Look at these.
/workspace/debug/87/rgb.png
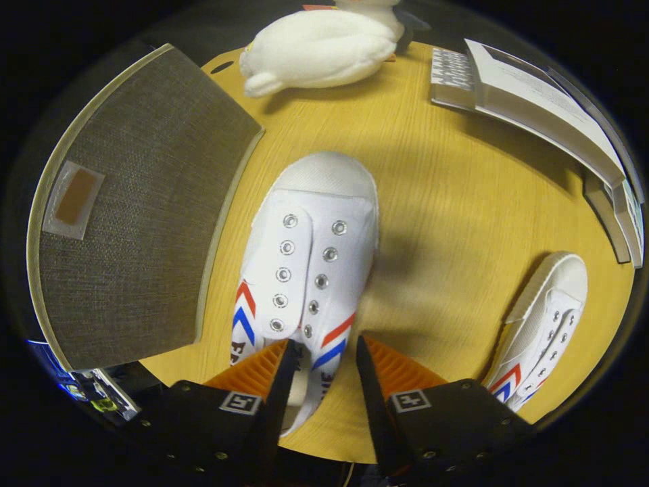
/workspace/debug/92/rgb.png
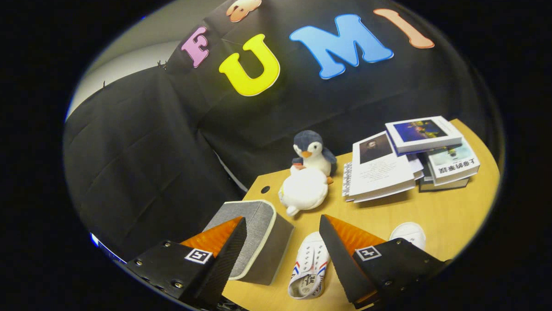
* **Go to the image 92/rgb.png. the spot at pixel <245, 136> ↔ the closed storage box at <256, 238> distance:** 0.71 m
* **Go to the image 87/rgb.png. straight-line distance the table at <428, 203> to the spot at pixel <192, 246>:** 0.22 m
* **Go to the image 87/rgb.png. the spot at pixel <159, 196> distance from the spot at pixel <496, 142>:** 0.34 m
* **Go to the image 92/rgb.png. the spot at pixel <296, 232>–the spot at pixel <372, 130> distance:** 0.56 m
